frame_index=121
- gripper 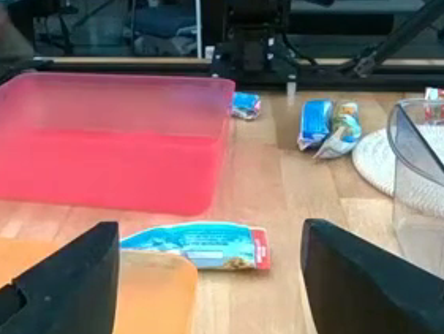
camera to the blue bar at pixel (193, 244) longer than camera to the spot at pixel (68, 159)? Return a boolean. False
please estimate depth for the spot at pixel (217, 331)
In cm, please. 31.9
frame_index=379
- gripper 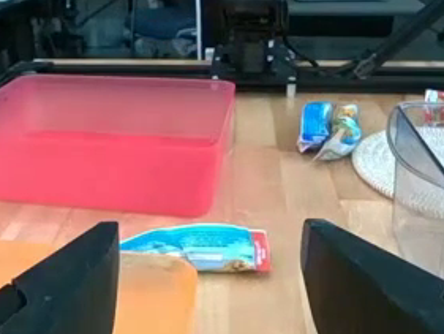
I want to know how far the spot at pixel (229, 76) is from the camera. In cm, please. 76.3
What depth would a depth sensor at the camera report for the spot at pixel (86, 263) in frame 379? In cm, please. 8.0
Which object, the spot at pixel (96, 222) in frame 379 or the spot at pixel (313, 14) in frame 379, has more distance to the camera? spot at pixel (313, 14) in frame 379
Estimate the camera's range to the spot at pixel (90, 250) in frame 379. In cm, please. 8.6
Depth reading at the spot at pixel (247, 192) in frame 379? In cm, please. 48.5
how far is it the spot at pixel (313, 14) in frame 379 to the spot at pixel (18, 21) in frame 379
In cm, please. 155.1
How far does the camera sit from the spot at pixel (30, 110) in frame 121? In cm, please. 58.8
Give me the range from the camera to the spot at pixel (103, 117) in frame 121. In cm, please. 59.9
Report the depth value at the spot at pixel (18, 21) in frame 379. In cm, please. 211.2
